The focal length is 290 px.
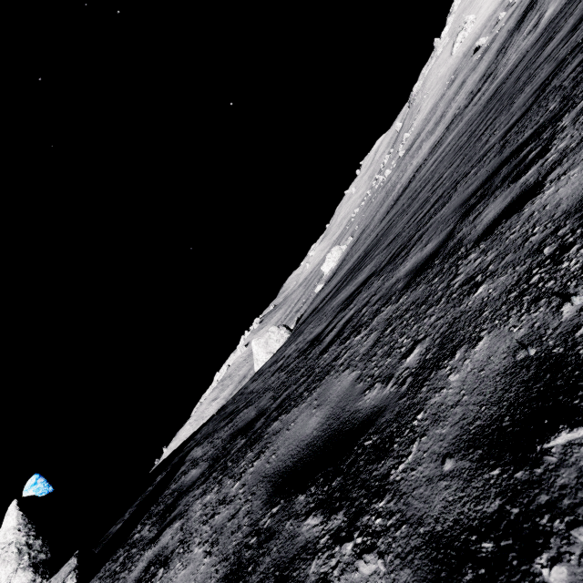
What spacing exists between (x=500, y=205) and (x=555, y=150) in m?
0.55

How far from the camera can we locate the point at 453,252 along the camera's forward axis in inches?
112

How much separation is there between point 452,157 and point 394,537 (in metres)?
13.8

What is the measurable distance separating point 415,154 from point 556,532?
175 feet

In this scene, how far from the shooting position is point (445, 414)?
123 cm

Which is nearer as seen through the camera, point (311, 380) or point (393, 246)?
point (311, 380)

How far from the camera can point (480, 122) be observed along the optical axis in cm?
1141

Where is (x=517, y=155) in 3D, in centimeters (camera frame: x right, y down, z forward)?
(267, -160, 343)

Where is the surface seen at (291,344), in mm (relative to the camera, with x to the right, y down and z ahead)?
(16, 1891, 10344)

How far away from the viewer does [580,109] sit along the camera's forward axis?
8.75 feet

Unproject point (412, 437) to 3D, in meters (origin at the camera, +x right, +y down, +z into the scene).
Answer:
(0.54, 0.66, 1.31)

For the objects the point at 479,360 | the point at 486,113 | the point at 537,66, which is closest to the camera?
the point at 479,360

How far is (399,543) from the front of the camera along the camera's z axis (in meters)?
0.96

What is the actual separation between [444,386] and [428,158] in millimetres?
34140

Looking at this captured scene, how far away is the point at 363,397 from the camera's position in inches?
83.8

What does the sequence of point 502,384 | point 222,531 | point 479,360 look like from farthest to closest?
point 222,531, point 479,360, point 502,384

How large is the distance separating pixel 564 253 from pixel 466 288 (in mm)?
653

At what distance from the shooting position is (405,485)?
113 centimetres

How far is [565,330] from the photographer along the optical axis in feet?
3.40

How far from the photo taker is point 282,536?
5.31 ft

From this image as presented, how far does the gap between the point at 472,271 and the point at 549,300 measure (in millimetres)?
950

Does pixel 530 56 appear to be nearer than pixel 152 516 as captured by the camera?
No

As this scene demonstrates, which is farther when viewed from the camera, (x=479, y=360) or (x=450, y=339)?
(x=450, y=339)
